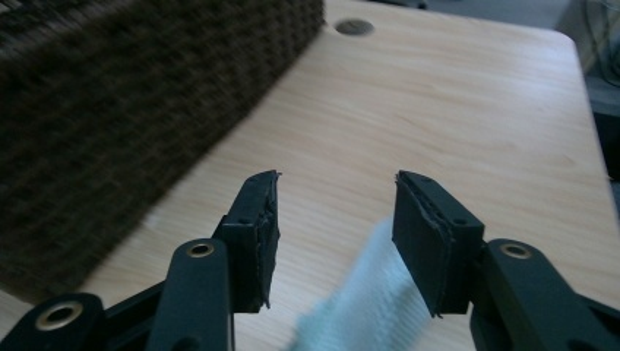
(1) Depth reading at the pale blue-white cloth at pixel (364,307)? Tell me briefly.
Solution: Close to 6.9 in.
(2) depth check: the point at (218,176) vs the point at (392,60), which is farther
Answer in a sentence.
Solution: That would be the point at (392,60).
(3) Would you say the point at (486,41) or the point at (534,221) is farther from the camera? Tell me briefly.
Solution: The point at (486,41), I'd say.
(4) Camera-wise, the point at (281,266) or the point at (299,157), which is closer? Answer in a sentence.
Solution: The point at (281,266) is closest.
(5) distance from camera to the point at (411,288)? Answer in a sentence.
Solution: The depth is 7.1 in.
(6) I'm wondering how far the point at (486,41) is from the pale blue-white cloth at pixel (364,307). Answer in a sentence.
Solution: My estimate is 13.9 in.
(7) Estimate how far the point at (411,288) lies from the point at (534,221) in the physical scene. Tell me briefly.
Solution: Estimated: 4.1 in.
